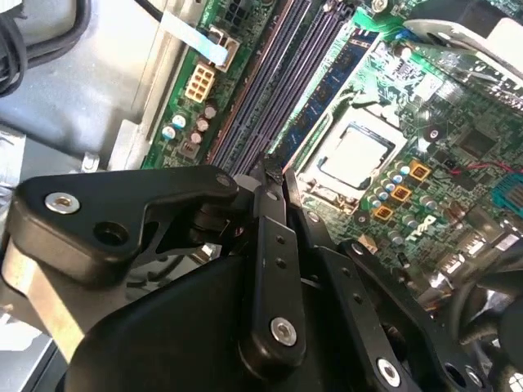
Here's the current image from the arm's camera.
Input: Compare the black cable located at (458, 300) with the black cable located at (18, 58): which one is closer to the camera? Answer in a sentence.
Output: The closer one is the black cable located at (18, 58).
